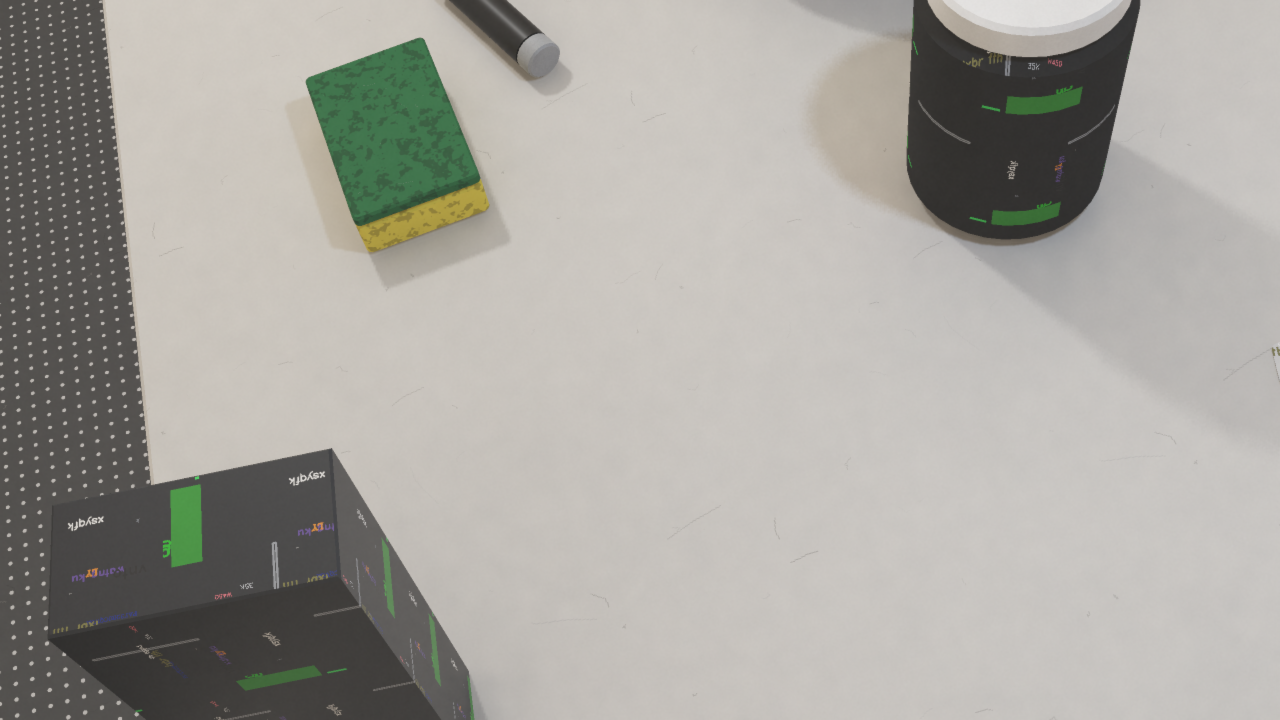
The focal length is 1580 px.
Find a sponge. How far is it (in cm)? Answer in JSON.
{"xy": [396, 145], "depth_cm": 68.4}
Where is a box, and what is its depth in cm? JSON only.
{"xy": [249, 601], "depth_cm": 41.2}
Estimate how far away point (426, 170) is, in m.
0.68
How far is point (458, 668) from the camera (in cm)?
56.3
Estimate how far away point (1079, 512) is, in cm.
58.9
